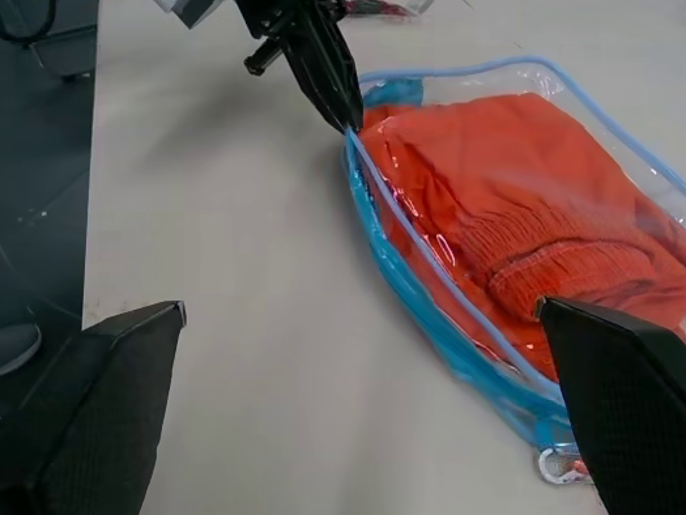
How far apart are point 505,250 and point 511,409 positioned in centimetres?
7.6

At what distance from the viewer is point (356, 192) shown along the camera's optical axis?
11.17 inches

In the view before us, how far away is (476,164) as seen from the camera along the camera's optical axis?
0.969 ft

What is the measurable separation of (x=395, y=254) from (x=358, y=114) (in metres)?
0.093

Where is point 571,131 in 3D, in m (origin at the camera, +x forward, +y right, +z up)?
(0.331, 0.148, 0.081)

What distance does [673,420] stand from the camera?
0.062m

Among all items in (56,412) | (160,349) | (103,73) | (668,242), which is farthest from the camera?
(103,73)

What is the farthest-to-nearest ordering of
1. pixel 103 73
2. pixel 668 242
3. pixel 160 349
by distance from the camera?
pixel 103 73, pixel 668 242, pixel 160 349

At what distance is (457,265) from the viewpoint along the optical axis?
0.258m

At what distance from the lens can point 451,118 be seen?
0.320 metres

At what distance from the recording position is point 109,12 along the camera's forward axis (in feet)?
1.617

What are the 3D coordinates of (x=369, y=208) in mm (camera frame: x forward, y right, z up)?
(277, 14, 26)

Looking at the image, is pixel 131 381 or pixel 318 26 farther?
pixel 318 26

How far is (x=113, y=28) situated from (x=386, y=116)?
309mm

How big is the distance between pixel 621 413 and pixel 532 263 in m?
0.177

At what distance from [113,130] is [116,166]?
4.2 cm

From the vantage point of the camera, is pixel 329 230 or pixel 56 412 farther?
pixel 329 230

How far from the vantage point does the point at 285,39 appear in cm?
28.8

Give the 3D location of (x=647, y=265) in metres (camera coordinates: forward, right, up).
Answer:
(0.252, 0.152, -0.004)

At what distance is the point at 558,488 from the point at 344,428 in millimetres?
89

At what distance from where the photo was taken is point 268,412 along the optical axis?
22.2 centimetres

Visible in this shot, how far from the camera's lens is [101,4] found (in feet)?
1.699

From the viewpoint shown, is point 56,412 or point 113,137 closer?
point 56,412
